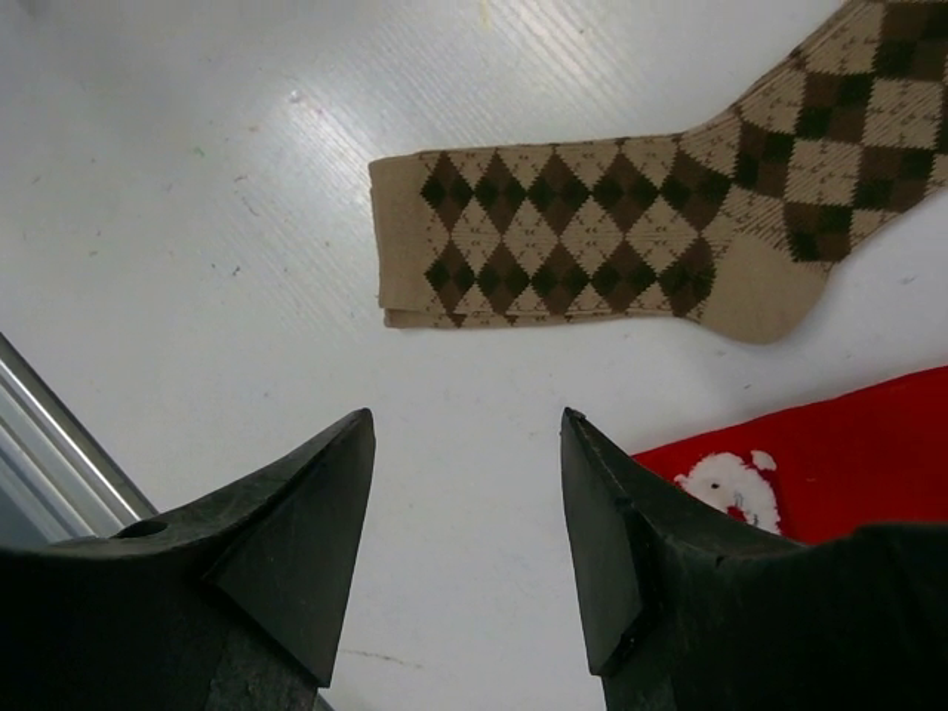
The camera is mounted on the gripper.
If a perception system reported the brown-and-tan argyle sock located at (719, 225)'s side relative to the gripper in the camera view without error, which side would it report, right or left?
right

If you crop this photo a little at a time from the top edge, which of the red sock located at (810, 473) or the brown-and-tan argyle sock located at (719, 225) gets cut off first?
the brown-and-tan argyle sock

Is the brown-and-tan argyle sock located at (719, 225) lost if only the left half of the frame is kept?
yes

